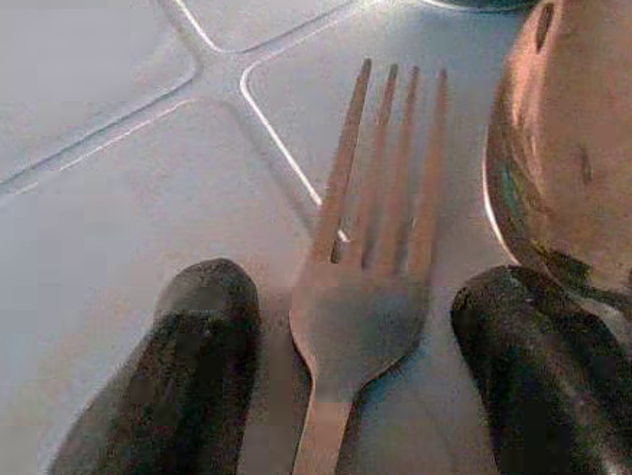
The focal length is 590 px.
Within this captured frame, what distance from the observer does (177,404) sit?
0.064 meters

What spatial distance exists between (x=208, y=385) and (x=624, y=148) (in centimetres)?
8.3

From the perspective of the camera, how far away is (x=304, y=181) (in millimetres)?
117

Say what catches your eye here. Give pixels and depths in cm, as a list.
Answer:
- fork (352, 278): 10.3 cm
- spoon (599, 135): 10.4 cm

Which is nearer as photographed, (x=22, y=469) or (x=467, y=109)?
(x=22, y=469)

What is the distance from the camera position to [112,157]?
12.3 centimetres

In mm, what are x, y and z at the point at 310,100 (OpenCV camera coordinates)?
(-1, -30, 128)

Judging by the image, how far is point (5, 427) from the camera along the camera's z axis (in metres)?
0.095

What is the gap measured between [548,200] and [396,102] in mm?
41

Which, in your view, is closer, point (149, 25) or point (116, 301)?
point (116, 301)

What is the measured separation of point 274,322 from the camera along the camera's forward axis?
0.335 ft

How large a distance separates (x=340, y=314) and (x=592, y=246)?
0.144 ft

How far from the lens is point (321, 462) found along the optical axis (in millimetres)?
85

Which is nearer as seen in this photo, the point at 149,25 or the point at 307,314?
the point at 307,314

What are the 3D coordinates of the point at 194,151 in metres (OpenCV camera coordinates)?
(-0.025, -0.018, 0.123)

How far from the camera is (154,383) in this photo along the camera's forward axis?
66mm

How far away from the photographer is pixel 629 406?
0.200 ft

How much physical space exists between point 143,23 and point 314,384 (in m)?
0.099
